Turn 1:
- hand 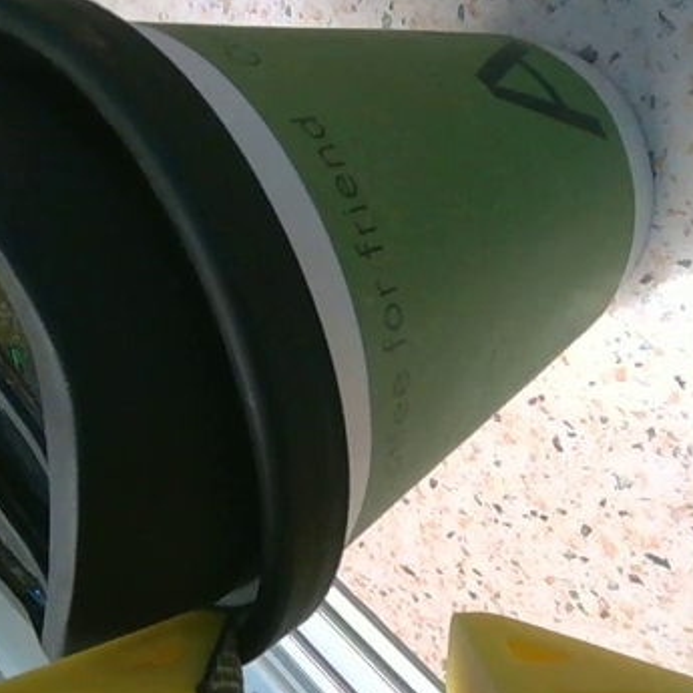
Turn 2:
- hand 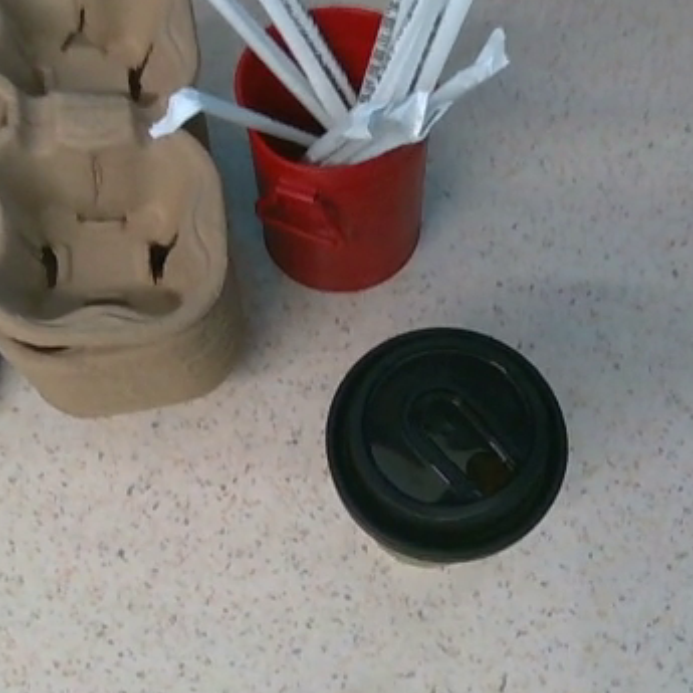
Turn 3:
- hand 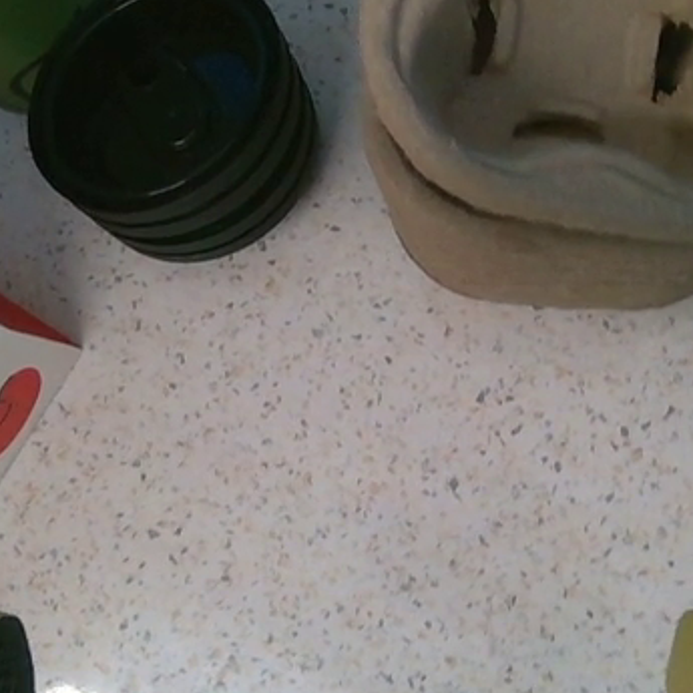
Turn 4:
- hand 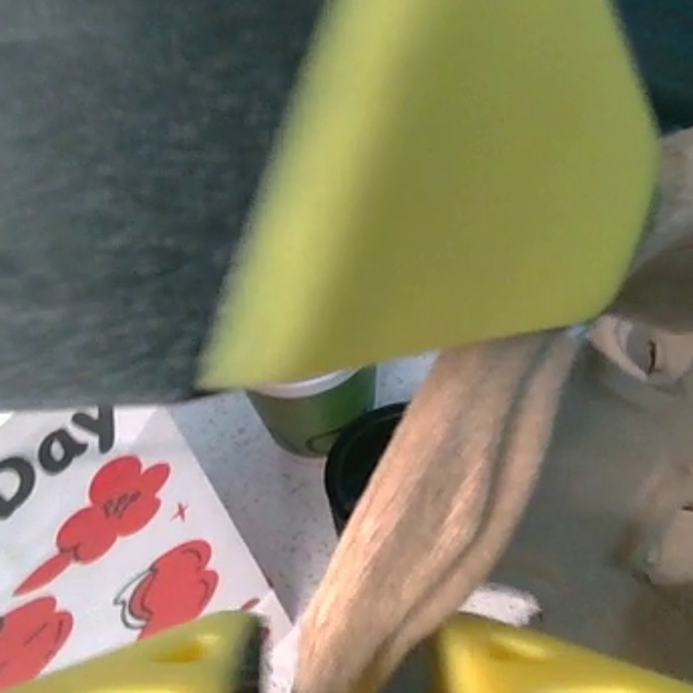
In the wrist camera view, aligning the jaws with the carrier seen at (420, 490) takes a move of 0.6 centimetres to the right and 3.1 centimetres up.
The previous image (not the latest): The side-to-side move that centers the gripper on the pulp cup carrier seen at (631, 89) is 7.4 centimetres to the right.
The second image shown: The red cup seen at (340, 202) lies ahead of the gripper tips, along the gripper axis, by 28.8 centimetres.
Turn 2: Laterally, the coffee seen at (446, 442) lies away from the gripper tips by 3.9 centimetres to the right.
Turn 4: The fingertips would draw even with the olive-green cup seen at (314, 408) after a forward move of 28.2 centimetres.
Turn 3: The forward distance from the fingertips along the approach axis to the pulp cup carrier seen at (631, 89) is 14.1 centimetres.
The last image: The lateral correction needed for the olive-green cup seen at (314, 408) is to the left.
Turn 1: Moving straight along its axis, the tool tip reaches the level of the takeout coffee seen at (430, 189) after 2.5 centimetres.
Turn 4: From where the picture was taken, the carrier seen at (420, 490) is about 6.9 centimetres away.
